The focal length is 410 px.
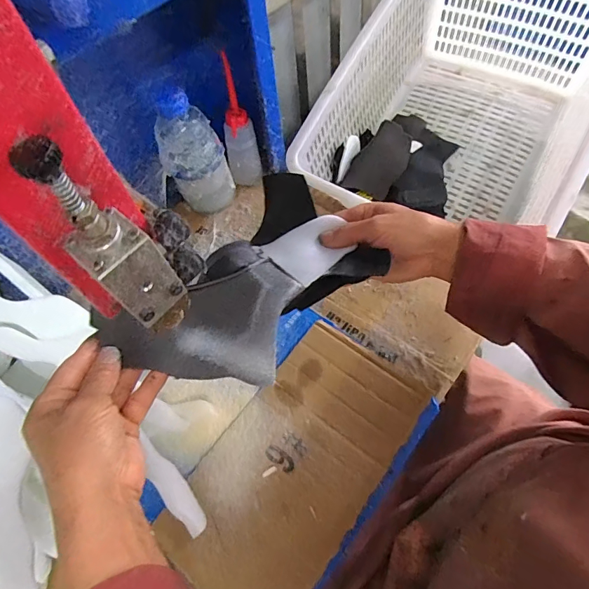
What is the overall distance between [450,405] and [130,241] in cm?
46.4

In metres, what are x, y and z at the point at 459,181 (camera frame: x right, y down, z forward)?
(0.332, -0.227, 0.818)

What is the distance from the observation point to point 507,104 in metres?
0.860

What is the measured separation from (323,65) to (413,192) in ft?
1.022

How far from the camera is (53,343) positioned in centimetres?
45.9

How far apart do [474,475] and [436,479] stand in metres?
0.079

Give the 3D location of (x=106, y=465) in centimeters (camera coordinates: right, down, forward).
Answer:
(-11.7, 10.7, 25.4)

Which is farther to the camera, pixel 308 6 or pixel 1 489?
pixel 308 6

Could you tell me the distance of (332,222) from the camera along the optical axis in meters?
0.418

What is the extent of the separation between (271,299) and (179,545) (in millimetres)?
264

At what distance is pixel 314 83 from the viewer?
0.835m

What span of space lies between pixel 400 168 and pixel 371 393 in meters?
0.543

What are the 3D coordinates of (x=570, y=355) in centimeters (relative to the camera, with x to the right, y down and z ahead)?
(25.0, 5.5, 36.9)

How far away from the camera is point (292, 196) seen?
1.366 feet

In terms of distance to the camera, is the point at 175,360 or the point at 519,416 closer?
the point at 175,360

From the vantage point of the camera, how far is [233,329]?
347 millimetres

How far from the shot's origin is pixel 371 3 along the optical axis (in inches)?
32.30

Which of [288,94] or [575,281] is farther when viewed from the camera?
[288,94]

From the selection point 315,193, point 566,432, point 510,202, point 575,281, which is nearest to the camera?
point 575,281

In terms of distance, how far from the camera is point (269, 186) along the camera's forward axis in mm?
415

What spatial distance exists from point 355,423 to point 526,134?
72.1 centimetres

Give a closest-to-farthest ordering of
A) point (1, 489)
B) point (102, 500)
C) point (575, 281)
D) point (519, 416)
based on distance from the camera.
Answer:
point (102, 500) < point (1, 489) < point (575, 281) < point (519, 416)

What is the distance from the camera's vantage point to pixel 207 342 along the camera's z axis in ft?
1.104
